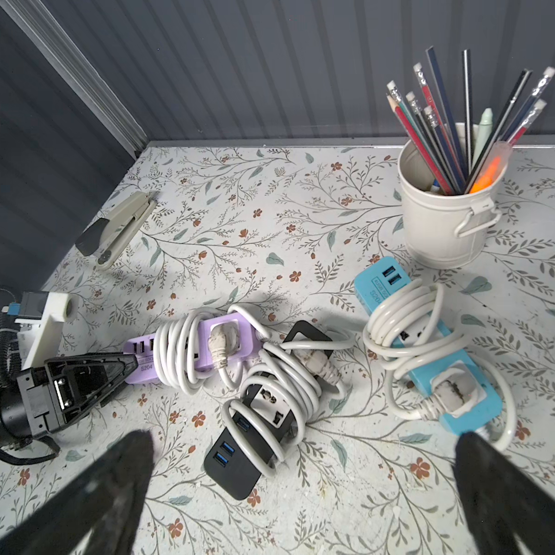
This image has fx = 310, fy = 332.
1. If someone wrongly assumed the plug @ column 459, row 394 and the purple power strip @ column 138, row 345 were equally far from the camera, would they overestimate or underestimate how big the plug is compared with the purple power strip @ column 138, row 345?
Overestimate.
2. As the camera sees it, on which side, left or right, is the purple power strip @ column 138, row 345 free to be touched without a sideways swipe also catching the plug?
Left.
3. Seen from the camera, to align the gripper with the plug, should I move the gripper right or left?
Right.
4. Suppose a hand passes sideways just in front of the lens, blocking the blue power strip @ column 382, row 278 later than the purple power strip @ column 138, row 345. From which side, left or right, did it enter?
Left.
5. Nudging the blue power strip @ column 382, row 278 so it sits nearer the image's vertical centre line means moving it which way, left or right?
Left.
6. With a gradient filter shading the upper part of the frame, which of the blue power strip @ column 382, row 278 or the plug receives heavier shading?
The blue power strip.
